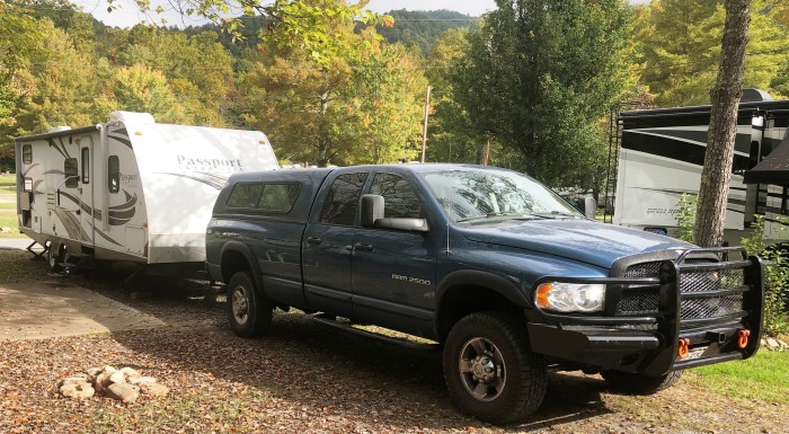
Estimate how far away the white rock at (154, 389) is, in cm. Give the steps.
Endpoints: (140, 389), (169, 389)
Actual span ~ 22.5 cm
Apparent span = 169 - 140 = 29 px
Focal length ~ 680 px
Distance from the camera = focal length * actual span / apparent span = 680 * 22.5 / 29 = 527.6 cm
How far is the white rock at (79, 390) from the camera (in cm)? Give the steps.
Endpoints: (59, 392), (94, 389)
Actual span ~ 26.8 cm
Apparent span = sqrt((94 - 59)**2 + (392 - 389)**2) = 35 px
Distance from the camera = focal length * actual span / apparent span = 680 * 26.8 / 35 = 520.7 cm
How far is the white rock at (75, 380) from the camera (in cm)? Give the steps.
Endpoints: (61, 382), (88, 377)
Actual span ~ 21.1 cm
Apparent span = sqrt((88 - 61)**2 + (382 - 377)**2) = 27 px
Distance from the camera = focal length * actual span / apparent span = 680 * 21.1 / 27 = 531.4 cm
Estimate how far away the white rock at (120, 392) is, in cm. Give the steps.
Endpoints: (107, 386), (138, 398)
Actual span ~ 24.1 cm
Apparent span = sqrt((138 - 107)**2 + (398 - 386)**2) = 33 px
Distance from the camera = focal length * actual span / apparent span = 680 * 24.1 / 33 = 496.6 cm
